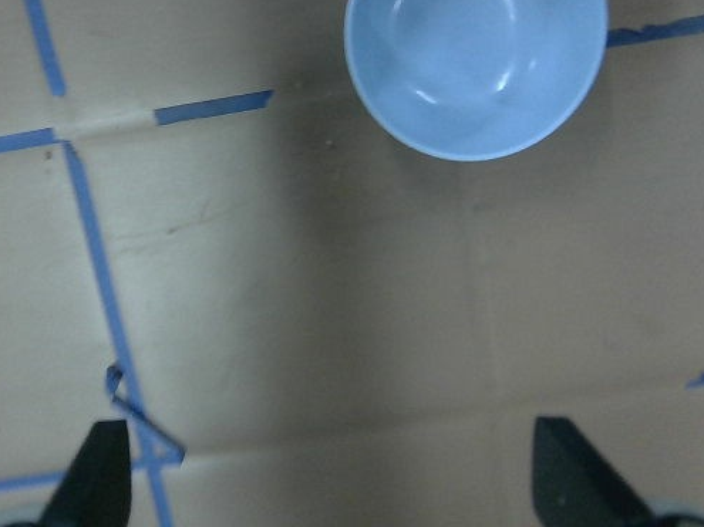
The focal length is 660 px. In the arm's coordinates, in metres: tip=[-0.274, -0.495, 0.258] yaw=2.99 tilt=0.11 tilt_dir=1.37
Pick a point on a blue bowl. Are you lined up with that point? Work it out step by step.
Blue bowl: at (474, 29)
Going straight down, the gripper lands at: (305, 189)
Offset right in the image ~ 0.100 m
Offset up in the image ~ 0.097 m
Image right, in the arm's axes = (cos(yaw), sin(yaw)) = (cos(2.99), sin(2.99)) = (-0.989, 0.151)
Image up, in the arm's axes = (-sin(yaw), cos(yaw)) = (-0.151, -0.989)
Move = offset right * image right + offset up * image up = 0.100 * (-0.989, 0.151) + 0.097 * (-0.151, -0.989) = (-0.114, -0.081) m
Target = tip + move = (-0.274, -0.495) + (-0.114, -0.081) = (-0.388, -0.576) m
Distance to move = sqrt((-0.114)**2 + (-0.081)**2) = 0.140 m
Lined up (within 0.02 m)? 0.140 >= 0.02, so no
